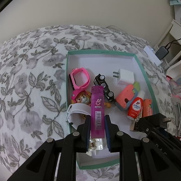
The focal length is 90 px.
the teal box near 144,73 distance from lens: 0.24 m
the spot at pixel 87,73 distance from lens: 0.22 m
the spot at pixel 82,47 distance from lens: 0.29 m
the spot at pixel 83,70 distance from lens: 0.23 m
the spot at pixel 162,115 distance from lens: 0.11 m
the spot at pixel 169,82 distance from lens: 0.29 m
